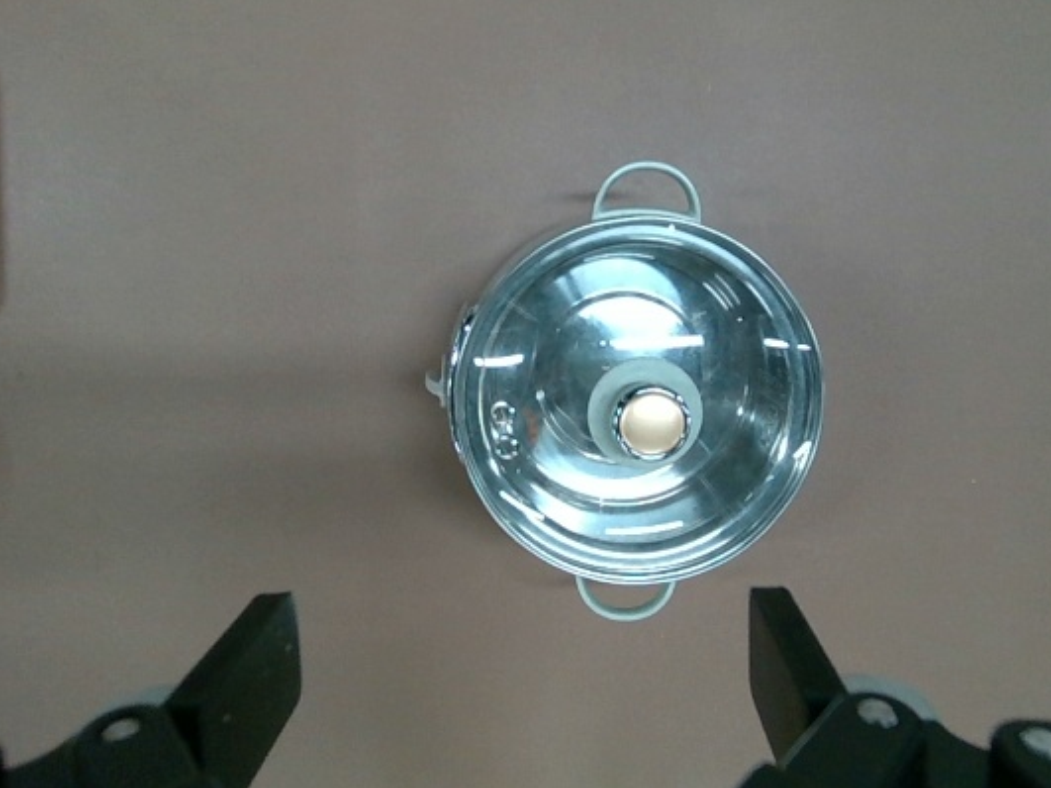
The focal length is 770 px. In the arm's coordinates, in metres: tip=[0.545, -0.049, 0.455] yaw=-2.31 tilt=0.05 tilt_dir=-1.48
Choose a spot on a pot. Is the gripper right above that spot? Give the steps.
Pot: pixel (642, 418)
Where the gripper would land: (537, 358)
Error right in the image ≈ 0.060 m
Error up in the image ≈ -0.018 m
Image right, in the arm's axes = (cos(yaw), sin(yaw)) = (cos(-2.31), sin(-2.31)) = (-0.674, -0.739)
Image up, in the arm's axes = (-sin(yaw), cos(yaw)) = (0.739, -0.674)
Move = error right × image right + error up × image up = 0.060 × (-0.674, -0.739) + (-0.018) × (0.739, -0.674) = (-0.054, -0.032) m
Target = tip + move = (0.545, -0.049) + (-0.054, -0.032) = (0.491, -0.081) m
Length of the move = √((-0.054)² + (-0.032)²) = 0.063 m
Lined up (within 0.02 m)? 0.063 ≥ 0.02, so no
